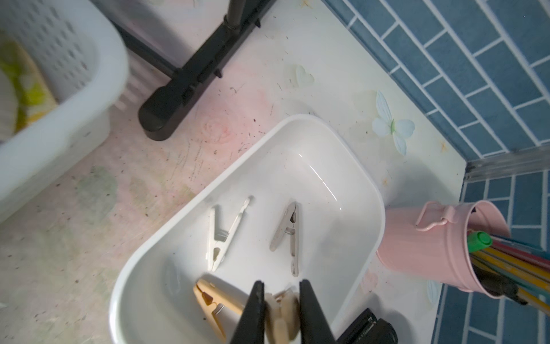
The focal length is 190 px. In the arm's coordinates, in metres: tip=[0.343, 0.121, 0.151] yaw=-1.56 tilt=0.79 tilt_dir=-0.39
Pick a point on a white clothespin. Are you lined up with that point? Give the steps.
White clothespin: at (221, 244)
Where the gripper would land if it went straight down: (279, 288)
Gap right in the picture ≈ -0.017 m
Gap up in the picture ≈ 0.013 m
Picture right, in the arm's axes = (cos(yaw), sin(yaw)) = (cos(-1.56), sin(-1.56)) = (0.011, -1.000)
Picture up, in the arm's axes = (-sin(yaw), cos(yaw)) = (1.000, 0.011)
Move = gap right × picture right + gap up × picture up = -0.017 × (0.011, -1.000) + 0.013 × (1.000, 0.011) = (0.013, 0.017) m
Target = tip + move = (0.343, 0.121) + (0.013, 0.017) = (0.356, 0.138) m
Distance to move = √(0.013² + 0.017²) = 0.021 m
Lined up (within 0.02 m)? 0.021 ≥ 0.02, so no
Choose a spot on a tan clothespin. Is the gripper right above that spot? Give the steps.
Tan clothespin: at (282, 315)
Where the gripper would land if it went straight down: (279, 288)
Gap right in the picture ≈ -0.004 m
Gap up in the picture ≈ -0.006 m
Picture right, in the arm's axes = (cos(yaw), sin(yaw)) = (cos(-1.56), sin(-1.56)) = (0.011, -1.000)
Picture up, in the arm's axes = (-sin(yaw), cos(yaw)) = (1.000, 0.011)
Move = gap right × picture right + gap up × picture up = -0.004 × (0.011, -1.000) + (-0.006) × (1.000, 0.011) = (-0.006, 0.004) m
Target = tip + move = (0.343, 0.121) + (-0.006, 0.004) = (0.337, 0.125) m
Distance to move = √((-0.006)² + 0.004²) = 0.007 m
Lined up (within 0.02 m)? 0.007 < 0.02, so yes
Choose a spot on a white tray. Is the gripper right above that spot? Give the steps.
White tray: at (297, 134)
Where the gripper would land if it went straight down: (279, 288)
Gap right in the picture ≈ 0.058 m
Gap up in the picture ≈ 0.131 m
Picture right, in the arm's axes = (cos(yaw), sin(yaw)) = (cos(-1.56), sin(-1.56)) = (0.011, -1.000)
Picture up, in the arm's axes = (-sin(yaw), cos(yaw)) = (1.000, 0.011)
Move = gap right × picture right + gap up × picture up = 0.058 × (0.011, -1.000) + 0.131 × (1.000, 0.011) = (0.132, -0.057) m
Target = tip + move = (0.343, 0.121) + (0.132, -0.057) = (0.475, 0.064) m
Distance to move = √(0.132² + (-0.057)²) = 0.144 m
Lined up (within 0.02 m)? 0.144 ≥ 0.02, so no
